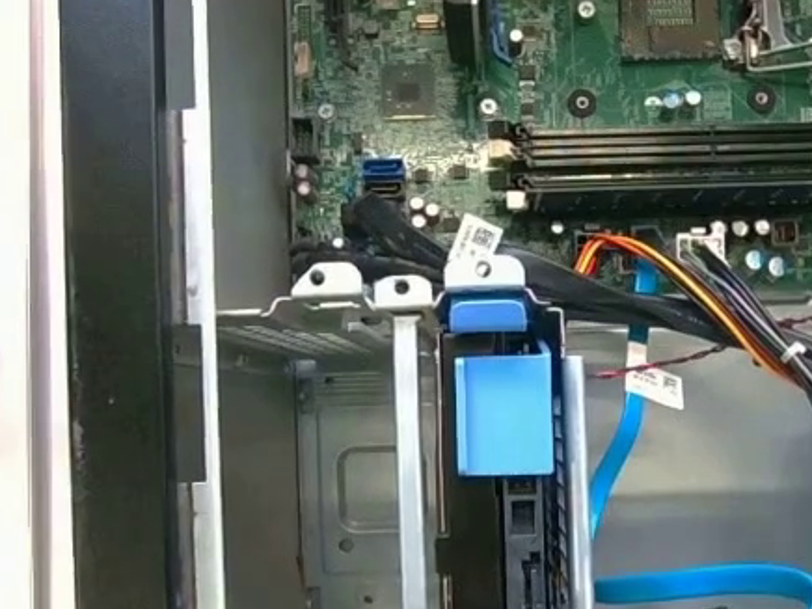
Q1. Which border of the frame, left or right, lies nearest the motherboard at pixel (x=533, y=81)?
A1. right

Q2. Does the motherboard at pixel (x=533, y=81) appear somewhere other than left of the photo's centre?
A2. yes

